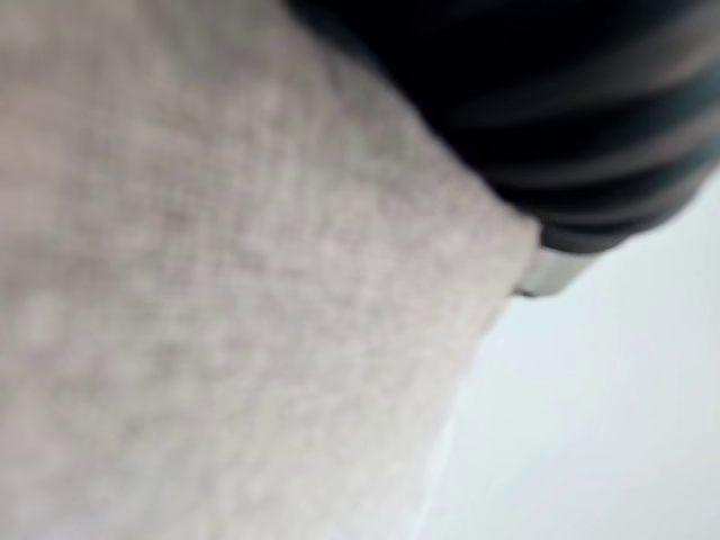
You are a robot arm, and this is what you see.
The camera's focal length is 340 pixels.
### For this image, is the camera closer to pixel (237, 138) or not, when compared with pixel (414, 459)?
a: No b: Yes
b

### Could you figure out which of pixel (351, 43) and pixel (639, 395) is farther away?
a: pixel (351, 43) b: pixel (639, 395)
b

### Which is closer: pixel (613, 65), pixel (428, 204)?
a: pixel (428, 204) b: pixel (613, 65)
b

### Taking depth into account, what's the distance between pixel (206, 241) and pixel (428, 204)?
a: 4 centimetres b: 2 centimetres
a

